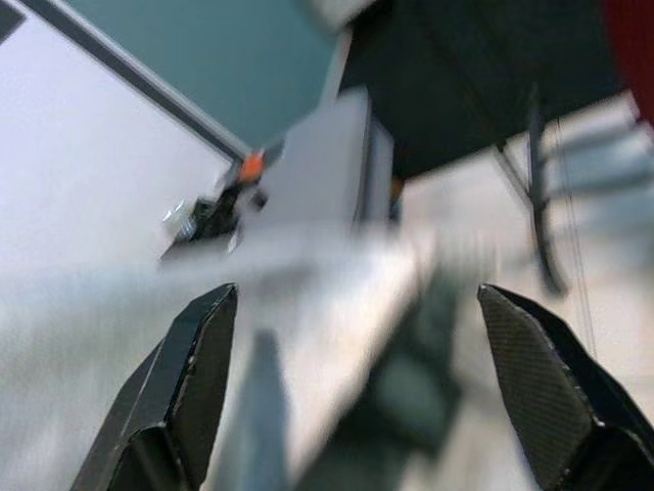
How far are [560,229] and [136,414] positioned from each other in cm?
98.6

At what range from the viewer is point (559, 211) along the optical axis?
0.911m

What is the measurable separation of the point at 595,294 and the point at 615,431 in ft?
2.917

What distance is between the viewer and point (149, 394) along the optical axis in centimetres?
7.0

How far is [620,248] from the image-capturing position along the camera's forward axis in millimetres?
817

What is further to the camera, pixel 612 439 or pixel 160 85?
pixel 160 85

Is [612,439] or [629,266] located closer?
[612,439]

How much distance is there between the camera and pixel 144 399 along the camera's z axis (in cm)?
6.9

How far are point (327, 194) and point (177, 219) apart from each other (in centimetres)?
48.0

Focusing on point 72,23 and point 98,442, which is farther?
point 72,23

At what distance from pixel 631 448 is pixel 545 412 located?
15 mm

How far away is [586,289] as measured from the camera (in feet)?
2.683

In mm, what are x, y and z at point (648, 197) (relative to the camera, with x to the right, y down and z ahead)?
(644, -81, 826)

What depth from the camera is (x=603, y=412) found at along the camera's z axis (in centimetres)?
6.6

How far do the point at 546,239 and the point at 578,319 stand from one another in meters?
0.166

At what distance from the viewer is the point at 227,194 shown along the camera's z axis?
3.959 ft

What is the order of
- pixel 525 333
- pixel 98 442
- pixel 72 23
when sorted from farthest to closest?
pixel 72 23, pixel 525 333, pixel 98 442

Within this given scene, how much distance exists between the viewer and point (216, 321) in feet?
0.302

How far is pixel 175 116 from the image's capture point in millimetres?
1302

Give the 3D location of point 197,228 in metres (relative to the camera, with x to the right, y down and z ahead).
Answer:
(-0.341, -0.027, 1.091)

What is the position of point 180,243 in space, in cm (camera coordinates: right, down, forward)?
(-39.5, 1.4, 111.4)

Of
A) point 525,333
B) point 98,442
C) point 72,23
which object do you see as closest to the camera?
point 98,442
